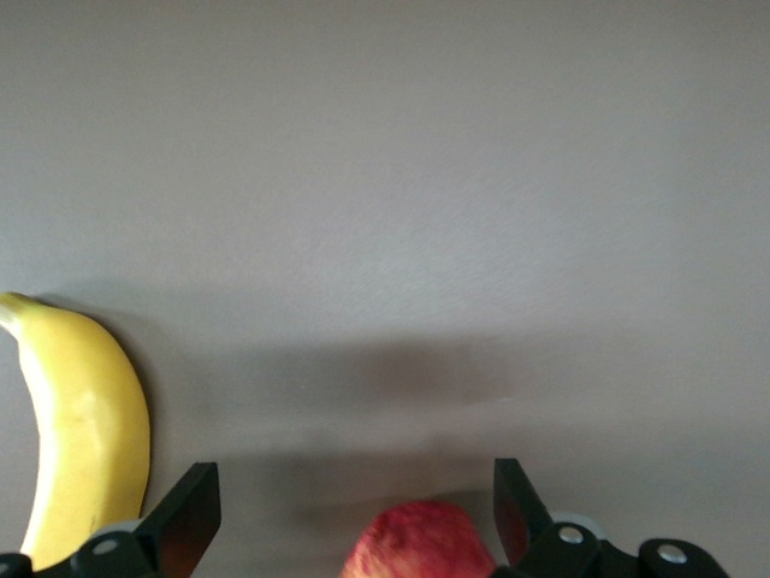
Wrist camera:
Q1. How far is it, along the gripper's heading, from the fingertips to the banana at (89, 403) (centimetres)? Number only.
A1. 4.0

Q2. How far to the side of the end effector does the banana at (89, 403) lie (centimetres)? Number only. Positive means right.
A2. -12.1

